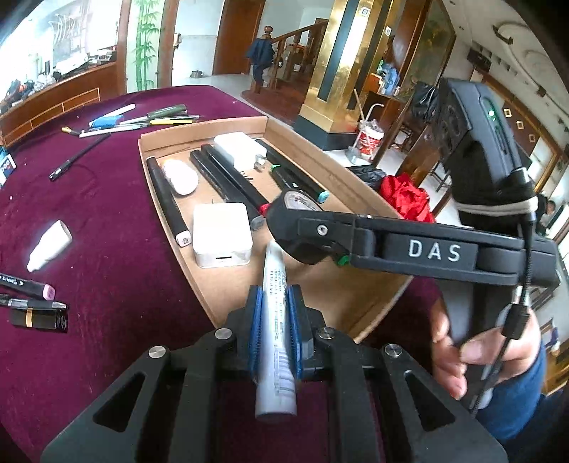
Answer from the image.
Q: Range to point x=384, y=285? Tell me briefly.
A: Point x=384, y=285 is at a depth of 18.6 centimetres.
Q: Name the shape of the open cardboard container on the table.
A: Rectangular box
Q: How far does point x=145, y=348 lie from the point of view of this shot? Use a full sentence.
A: In this image, the depth of point x=145, y=348 is roughly 12.0 centimetres.
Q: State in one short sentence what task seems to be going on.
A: Someone seems to be using a hand-held gripper to move small items into or out of a cardboard box.
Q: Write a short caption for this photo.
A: Gripper over a box of small items
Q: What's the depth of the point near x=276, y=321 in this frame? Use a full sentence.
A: The distance between the camera and the point near x=276, y=321 comes out to 9.9 centimetres.
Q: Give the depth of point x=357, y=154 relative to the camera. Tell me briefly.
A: The camera depth at point x=357, y=154 is 205.4 centimetres.
